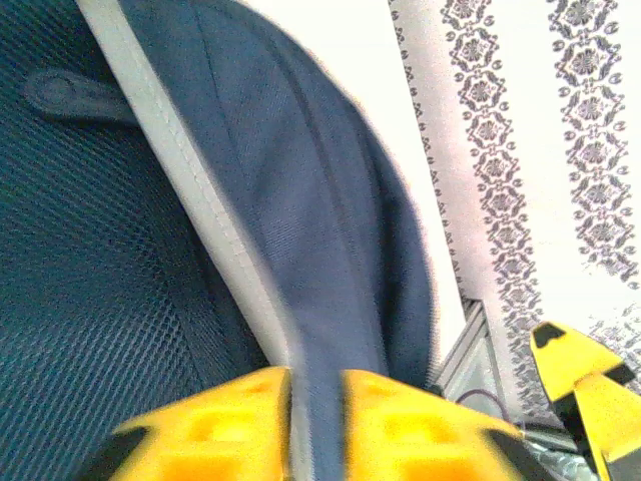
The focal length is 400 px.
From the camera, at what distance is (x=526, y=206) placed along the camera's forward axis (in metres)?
0.62

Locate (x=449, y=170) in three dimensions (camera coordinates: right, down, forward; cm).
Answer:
(23.2, -12.5, 67.4)

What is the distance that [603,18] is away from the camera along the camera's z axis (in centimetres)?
46.8

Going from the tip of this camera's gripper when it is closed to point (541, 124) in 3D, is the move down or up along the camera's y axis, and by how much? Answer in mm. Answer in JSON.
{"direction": "up", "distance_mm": 204}

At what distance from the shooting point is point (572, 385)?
28.9 cm

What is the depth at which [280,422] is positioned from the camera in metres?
0.07

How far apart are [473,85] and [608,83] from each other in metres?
0.17

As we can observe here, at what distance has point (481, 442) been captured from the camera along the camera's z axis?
0.198 feet

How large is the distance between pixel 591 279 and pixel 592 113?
9.92 inches

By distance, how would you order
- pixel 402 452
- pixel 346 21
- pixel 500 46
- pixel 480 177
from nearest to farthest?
1. pixel 402 452
2. pixel 346 21
3. pixel 500 46
4. pixel 480 177

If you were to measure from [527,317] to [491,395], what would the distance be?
0.19m

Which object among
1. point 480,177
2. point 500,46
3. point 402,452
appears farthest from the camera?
point 480,177

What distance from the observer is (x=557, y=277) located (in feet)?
2.09

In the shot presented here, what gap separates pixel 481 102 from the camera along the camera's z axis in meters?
0.59

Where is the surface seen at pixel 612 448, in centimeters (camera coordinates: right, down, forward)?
(15.1, 10.3, 19.7)

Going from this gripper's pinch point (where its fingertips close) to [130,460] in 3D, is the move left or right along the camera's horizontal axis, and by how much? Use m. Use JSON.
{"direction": "left", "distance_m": 0.027}

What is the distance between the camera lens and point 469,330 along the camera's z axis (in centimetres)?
71.2

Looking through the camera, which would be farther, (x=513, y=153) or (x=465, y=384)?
(x=465, y=384)

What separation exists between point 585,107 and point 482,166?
15.8cm

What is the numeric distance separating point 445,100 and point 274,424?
0.65m

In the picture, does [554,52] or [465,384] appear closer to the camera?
[554,52]

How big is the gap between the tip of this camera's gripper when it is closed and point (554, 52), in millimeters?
595

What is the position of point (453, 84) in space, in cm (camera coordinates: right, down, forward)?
(21.6, -24.7, 60.7)

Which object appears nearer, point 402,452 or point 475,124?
point 402,452

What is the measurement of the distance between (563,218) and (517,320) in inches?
8.58

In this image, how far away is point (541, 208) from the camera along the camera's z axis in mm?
606

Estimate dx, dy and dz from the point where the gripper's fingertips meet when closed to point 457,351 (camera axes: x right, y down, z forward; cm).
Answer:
(24.4, 14.9, 57.8)
